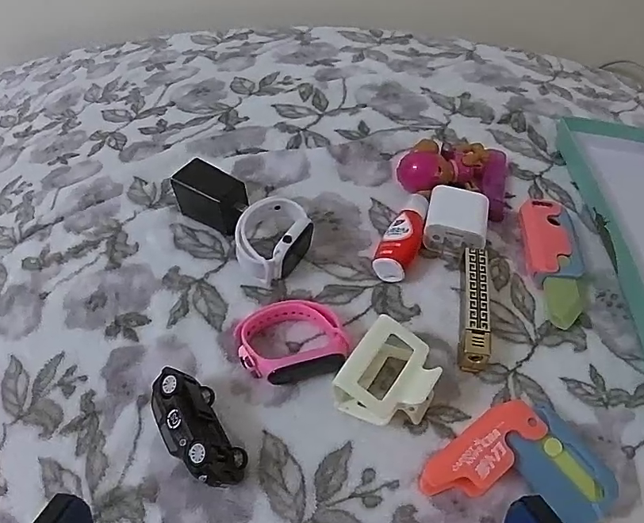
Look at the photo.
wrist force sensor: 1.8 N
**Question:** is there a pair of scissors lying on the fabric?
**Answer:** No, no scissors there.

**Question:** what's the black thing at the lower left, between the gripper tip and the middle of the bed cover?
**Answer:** It's a small black toy car, tipped so its wheels show.

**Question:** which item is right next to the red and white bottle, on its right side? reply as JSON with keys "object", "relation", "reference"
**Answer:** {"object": "white charger", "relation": "next to", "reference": "red and white bottle"}

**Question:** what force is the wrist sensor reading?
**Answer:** The wrist force sensor reads 1.8 N.

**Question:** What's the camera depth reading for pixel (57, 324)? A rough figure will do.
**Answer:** 0.31 m.

